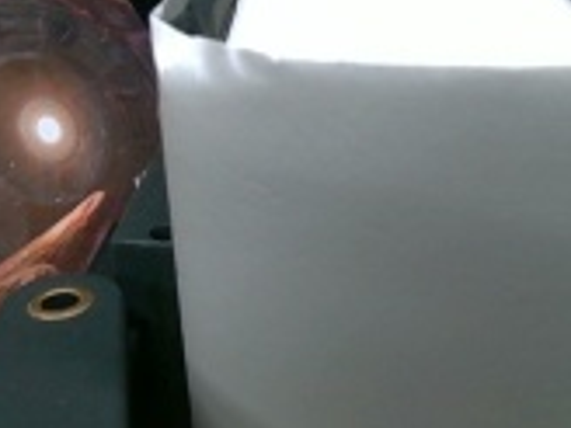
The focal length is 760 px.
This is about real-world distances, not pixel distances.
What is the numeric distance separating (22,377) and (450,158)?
41 mm

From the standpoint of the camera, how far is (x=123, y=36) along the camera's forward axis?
0.28 meters

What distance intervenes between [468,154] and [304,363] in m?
0.02

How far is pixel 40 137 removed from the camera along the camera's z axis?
0.25m

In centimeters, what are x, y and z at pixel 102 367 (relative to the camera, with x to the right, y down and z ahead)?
(-1.6, 1.3, 6.7)

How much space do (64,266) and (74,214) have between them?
0.058 feet

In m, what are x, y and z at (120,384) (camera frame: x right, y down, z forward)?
(-0.014, 0.014, 0.065)

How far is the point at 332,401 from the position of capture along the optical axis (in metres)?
0.06

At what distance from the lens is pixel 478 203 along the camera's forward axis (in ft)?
0.17

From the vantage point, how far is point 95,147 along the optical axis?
0.852 feet

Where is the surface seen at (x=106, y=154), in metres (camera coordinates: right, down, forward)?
(-0.062, -0.021, 0.262)

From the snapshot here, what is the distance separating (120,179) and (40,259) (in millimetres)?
41

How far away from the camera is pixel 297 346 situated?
6.2 centimetres

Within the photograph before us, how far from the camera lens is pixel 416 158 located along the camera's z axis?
5.1cm

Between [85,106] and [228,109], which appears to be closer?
[228,109]

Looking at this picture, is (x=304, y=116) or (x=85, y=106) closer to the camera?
(x=304, y=116)

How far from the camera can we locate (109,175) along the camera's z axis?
0.857ft

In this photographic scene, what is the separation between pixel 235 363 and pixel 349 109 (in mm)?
27

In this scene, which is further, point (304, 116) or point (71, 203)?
point (71, 203)

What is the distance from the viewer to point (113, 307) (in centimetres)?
7.5
